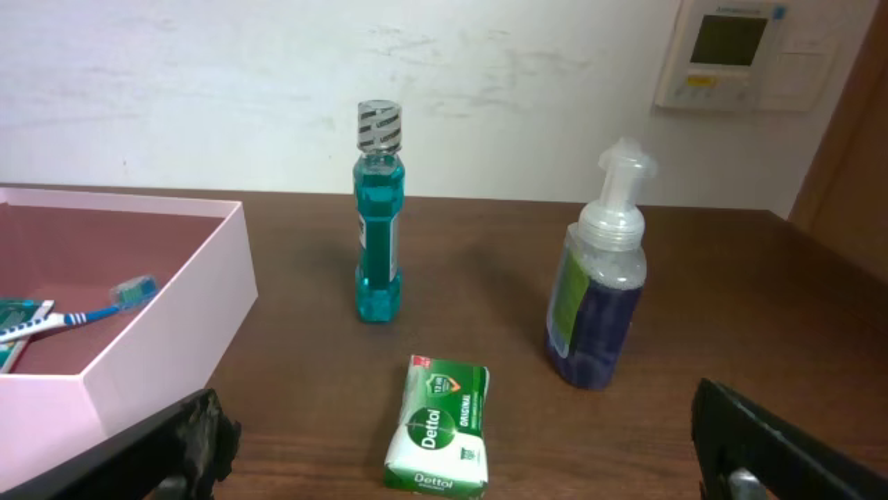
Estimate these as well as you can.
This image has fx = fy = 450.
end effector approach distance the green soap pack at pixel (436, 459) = 10cm
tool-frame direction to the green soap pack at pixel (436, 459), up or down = down
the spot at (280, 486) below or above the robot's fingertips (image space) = below
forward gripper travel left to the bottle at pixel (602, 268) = 19cm
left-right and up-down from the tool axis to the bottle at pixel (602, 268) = 11cm right and 6cm down
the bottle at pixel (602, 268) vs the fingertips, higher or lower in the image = higher
